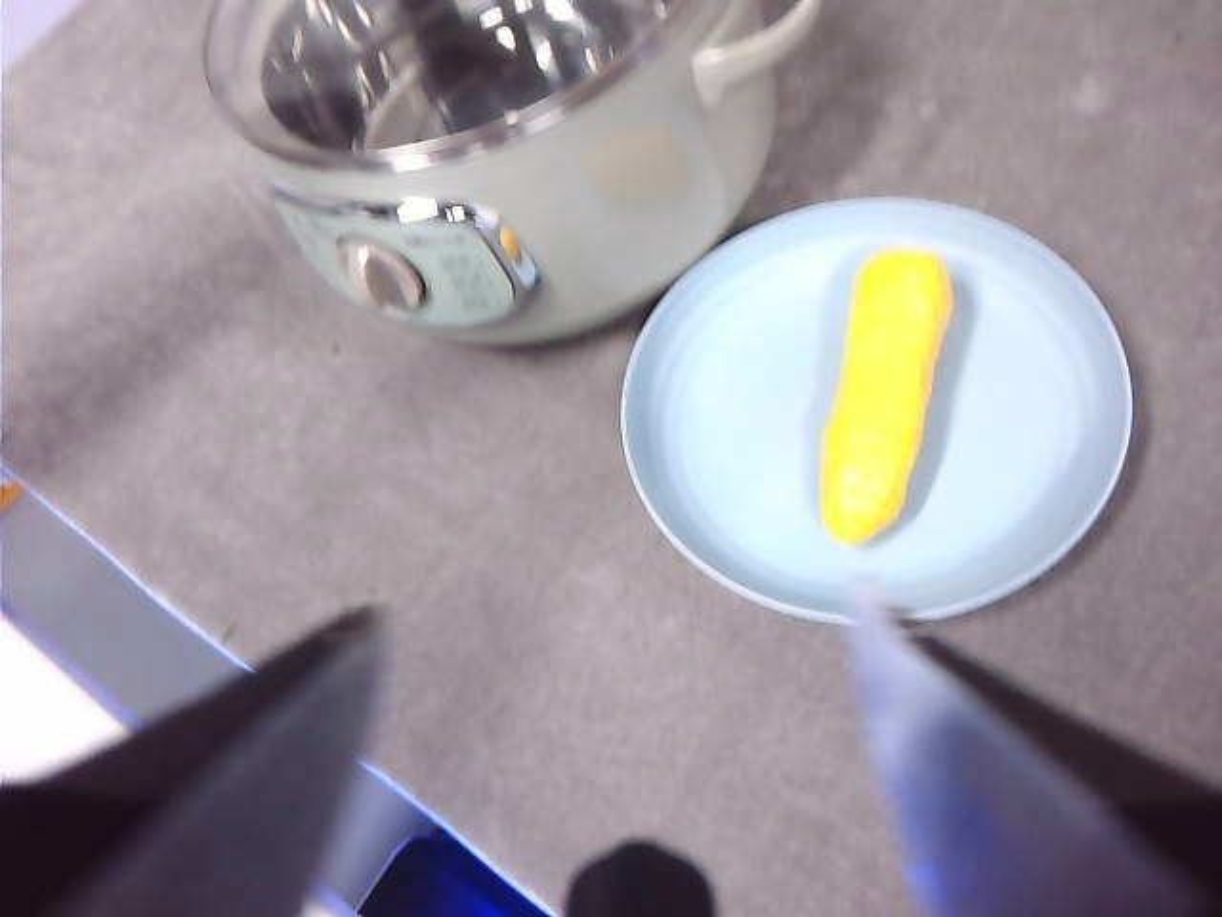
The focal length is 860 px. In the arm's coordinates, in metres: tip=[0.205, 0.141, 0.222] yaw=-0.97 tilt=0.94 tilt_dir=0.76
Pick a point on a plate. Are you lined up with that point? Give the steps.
Plate: at (726, 402)
Going straight down, the gripper lands at: (744, 829)
Gap right in the picture ≈ 0.006 m (measured parallel to the ground, though from here the point appears left of the landing spot)
Gap up in the picture ≈ 0.177 m
Picture right, in the arm's axes = (cos(yaw), sin(yaw)) = (cos(-0.97), sin(-0.97)) = (0.565, -0.825)
Picture up, in the arm's axes = (-sin(yaw), cos(yaw)) = (0.825, 0.565)
Move = gap right × picture right + gap up × picture up = 0.006 × (0.565, -0.825) + 0.177 × (0.825, 0.565) = (0.149, 0.095) m
Goal = tip + move = (0.205, 0.141) + (0.149, 0.095) = (0.354, 0.236) m
Distance to move = √(0.149² + 0.095²) = 0.177 m
Lined up (within 0.02 m)? 0.177 ≥ 0.02, so no
